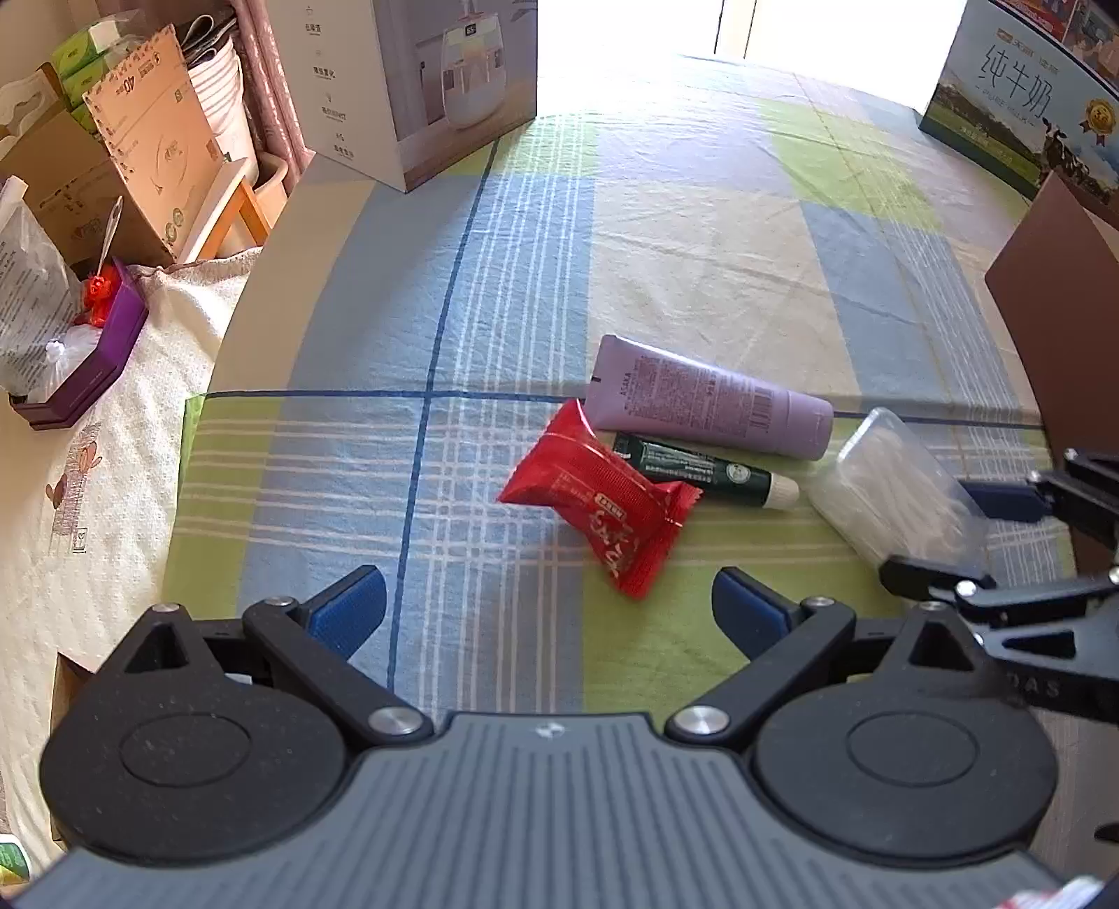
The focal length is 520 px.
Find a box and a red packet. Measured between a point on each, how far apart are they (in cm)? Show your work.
Box: at (398, 87), depth ≈ 23.6 cm
Red packet: at (631, 519), depth ≈ 18.7 cm
Offset across the image ≈ 25.7 cm
Depth offset = 23.6 − 18.7 = 4.9 cm
Total distance = √(offset across the image² + depth offset²) = √(25.7² + 4.9²) = 26.2 cm
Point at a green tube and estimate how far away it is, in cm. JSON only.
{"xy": [658, 462], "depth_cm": 21.7}
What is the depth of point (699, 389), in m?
0.22
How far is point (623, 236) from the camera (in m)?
0.29
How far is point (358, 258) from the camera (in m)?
0.28
